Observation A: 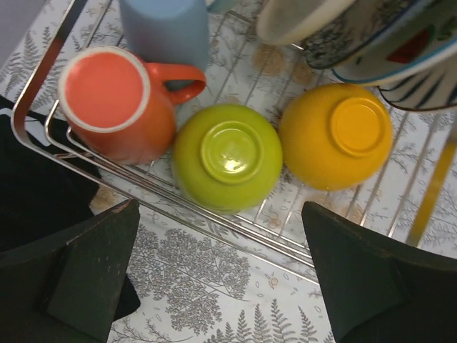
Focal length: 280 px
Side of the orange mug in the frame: left.
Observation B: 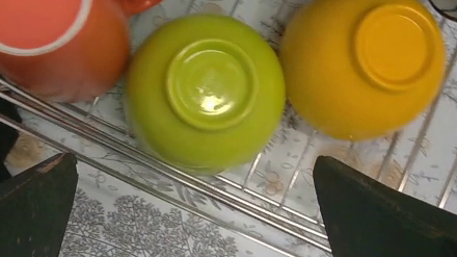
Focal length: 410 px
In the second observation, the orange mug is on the left.
